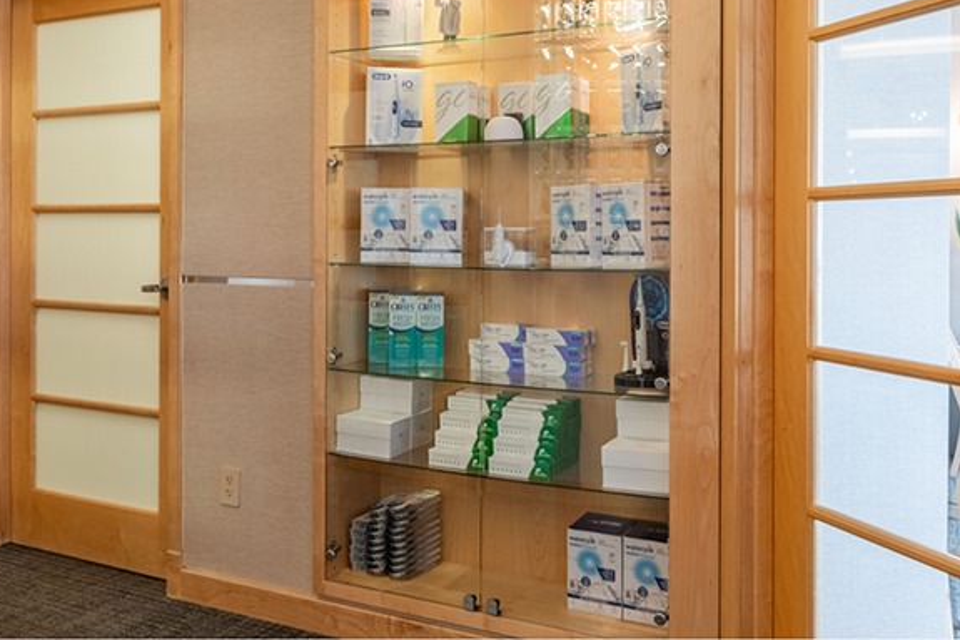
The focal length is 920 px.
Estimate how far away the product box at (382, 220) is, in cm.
278.5
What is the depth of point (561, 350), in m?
2.598
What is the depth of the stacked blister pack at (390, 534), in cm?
280.3
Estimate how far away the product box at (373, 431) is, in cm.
279.1
